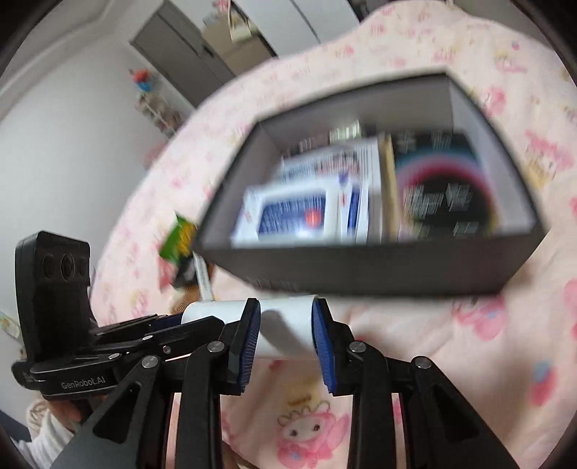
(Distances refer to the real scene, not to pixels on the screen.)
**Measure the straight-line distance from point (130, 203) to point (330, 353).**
The distance is about 45.1 inches.

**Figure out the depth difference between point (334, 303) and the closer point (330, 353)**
The gap is 5.5 inches.

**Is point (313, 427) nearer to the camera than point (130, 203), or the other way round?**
That's point (313, 427).

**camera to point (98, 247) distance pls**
Somewhere near 66.7 inches.

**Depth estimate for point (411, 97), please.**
Estimated at 8.0 inches.

